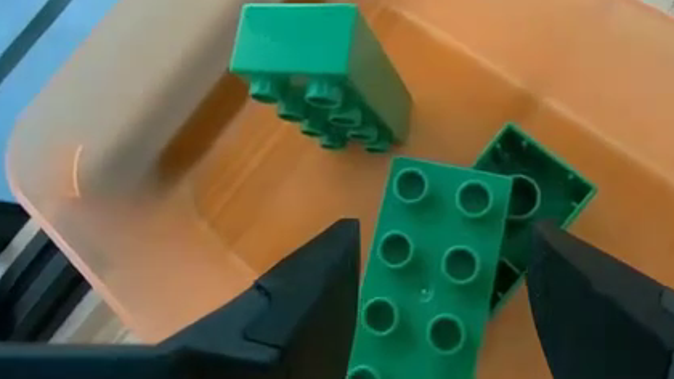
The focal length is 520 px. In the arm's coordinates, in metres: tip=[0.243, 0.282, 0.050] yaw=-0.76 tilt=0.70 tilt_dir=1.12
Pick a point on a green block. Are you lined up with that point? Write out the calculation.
Green block: pixel (424, 296)
Where the gripper would land if lowered vertically: (462, 254)
Offset right in the picture ≈ -0.009 m
Offset up in the picture ≈ -0.010 m
Picture right, in the arm's axes = (cos(yaw), sin(yaw)) = (cos(-0.76), sin(-0.76)) = (0.725, -0.689)
Picture up, in the arm's axes = (-sin(yaw), cos(yaw)) = (0.689, 0.725)
Move = offset right · picture right + offset up · picture up = -0.009 · (0.725, -0.689) + (-0.010) · (0.689, 0.725) = (-0.013, -0.001) m
New position = tip + move = (0.243, 0.282) + (-0.013, -0.001) = (0.230, 0.281) m
Distance to move = √((-0.013)² + (-0.001)²) = 0.013 m
Lined up (within 0.02 m)? 0.013 < 0.02, so yes
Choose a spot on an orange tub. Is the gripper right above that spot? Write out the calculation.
Orange tub: pixel (175, 103)
Where the gripper would land if lowered vertically: (462, 254)
Offset right in the picture ≈ -0.100 m
Offset up in the picture ≈ 0.058 m
Picture right, in the arm's axes = (cos(yaw), sin(yaw)) = (cos(-0.76), sin(-0.76)) = (0.725, -0.689)
Picture up, in the arm's axes = (-sin(yaw), cos(yaw)) = (0.689, 0.725)
Move = offset right · picture right + offset up · picture up = -0.100 · (0.725, -0.689) + 0.058 · (0.689, 0.725) = (-0.033, 0.111) m
New position = tip + move = (0.243, 0.282) + (-0.033, 0.111) = (0.210, 0.393) m
Distance to move = √((-0.033)² + 0.111²) = 0.116 m
Lined up (within 0.02 m)? 0.116 ≥ 0.02, so no
